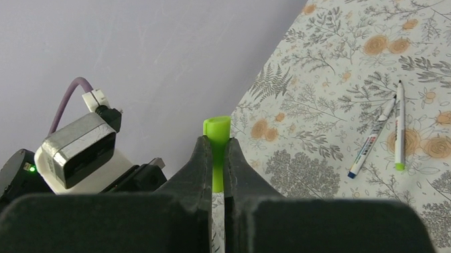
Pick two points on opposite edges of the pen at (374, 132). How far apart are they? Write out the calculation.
Physical size ≈ 13.7 cm
Opposite edges: (350, 177), (395, 94)
Apparent size = √((395 - 350)² + (177 - 94)²) = 94 px
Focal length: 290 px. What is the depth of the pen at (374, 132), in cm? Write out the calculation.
Distance from the camera = focal length · physical size / apparent size = 290 · 13.7 / 94 = 42.3 cm
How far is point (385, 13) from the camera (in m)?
0.49
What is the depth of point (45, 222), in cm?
3.3
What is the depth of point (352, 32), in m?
0.54
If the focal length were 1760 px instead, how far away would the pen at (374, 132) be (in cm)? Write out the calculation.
Distance from the camera = focal length · physical size / apparent size = 1760 · 13.7 / 94 = 256.5 cm
